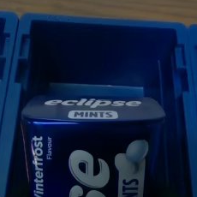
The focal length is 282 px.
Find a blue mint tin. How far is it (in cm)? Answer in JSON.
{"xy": [92, 160], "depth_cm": 7.1}
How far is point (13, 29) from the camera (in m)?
0.165
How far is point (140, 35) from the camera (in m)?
0.178
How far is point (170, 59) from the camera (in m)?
0.176
